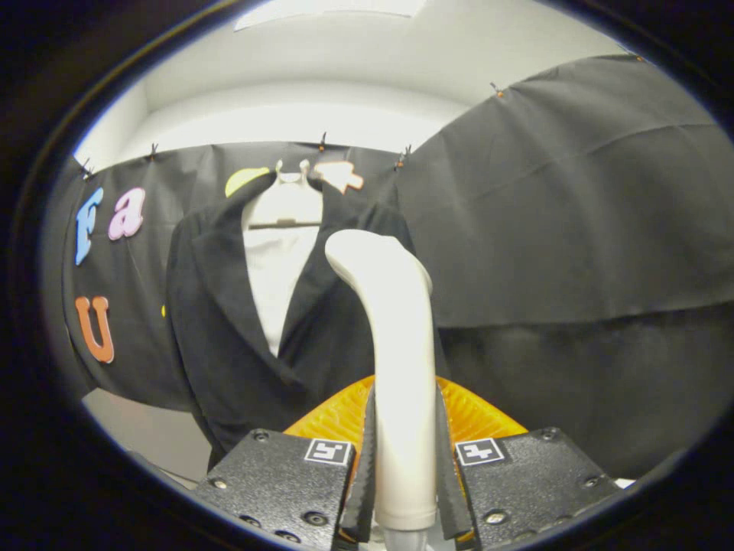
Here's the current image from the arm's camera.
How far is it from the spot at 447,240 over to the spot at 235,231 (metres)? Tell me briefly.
Around 0.566 m, point to point.

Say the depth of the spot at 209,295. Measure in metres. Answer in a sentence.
It's 0.277 m away.

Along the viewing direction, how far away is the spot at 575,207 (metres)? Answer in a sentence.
I'd estimate 0.325 m.

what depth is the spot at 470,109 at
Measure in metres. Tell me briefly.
Depth: 0.547 m.

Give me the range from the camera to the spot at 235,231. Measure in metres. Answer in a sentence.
It's roughly 0.311 m from the lens.

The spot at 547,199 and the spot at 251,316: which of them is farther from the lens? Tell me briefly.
The spot at 547,199.

